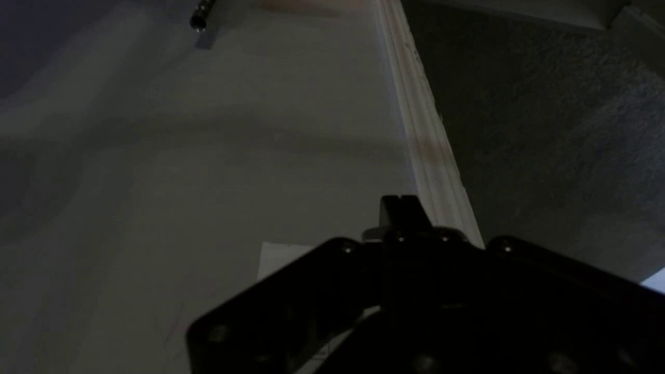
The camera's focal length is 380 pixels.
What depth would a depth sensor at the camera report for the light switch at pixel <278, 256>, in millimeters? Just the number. 321
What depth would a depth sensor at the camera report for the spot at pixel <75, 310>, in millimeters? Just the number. 264
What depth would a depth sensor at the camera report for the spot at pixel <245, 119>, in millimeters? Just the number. 437
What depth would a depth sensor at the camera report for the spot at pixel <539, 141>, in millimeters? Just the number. 1897
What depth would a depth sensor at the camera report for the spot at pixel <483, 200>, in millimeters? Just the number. 2210
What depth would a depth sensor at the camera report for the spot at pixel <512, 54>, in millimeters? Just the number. 1553
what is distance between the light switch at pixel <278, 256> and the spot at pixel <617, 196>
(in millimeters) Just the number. 2482
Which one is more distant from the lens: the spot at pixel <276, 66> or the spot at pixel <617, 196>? spot at pixel <617, 196>
